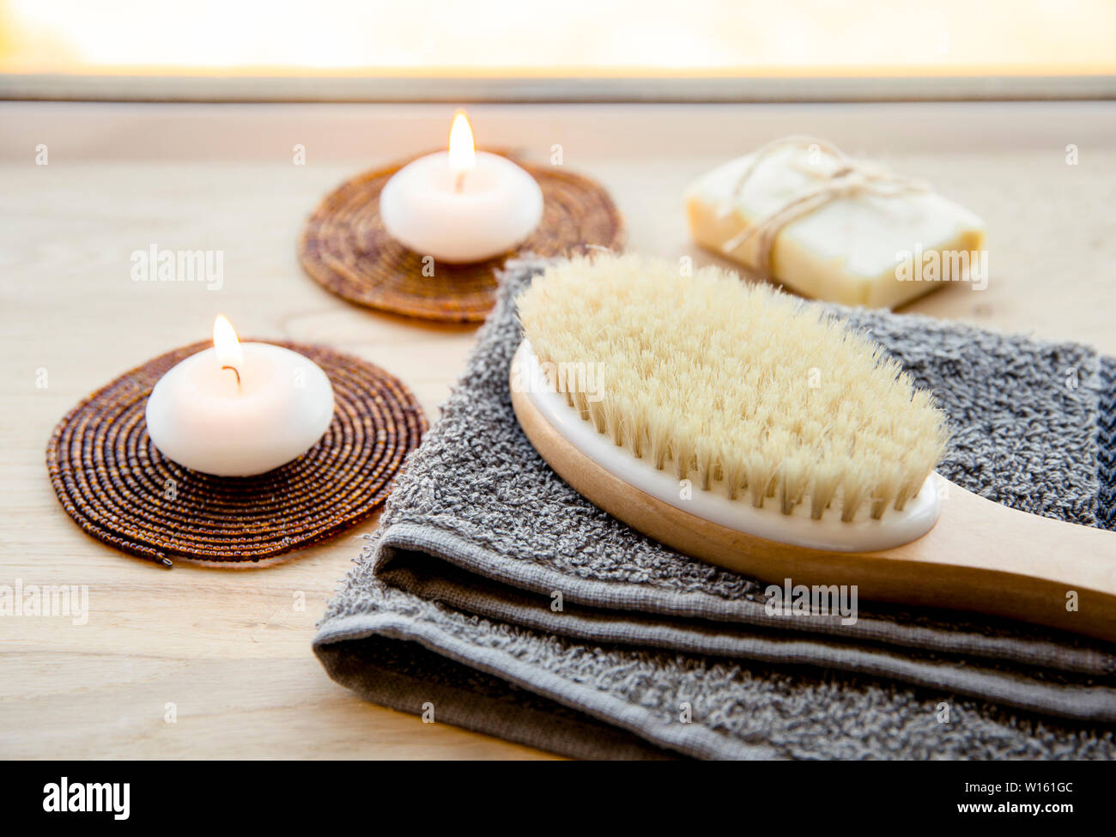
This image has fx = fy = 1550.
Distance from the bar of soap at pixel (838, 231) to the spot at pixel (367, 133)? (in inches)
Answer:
My estimate is 7.0 in.
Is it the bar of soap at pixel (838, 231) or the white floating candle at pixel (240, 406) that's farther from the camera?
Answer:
The farther one is the bar of soap.
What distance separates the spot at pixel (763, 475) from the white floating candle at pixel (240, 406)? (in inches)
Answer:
I get 5.3 in.
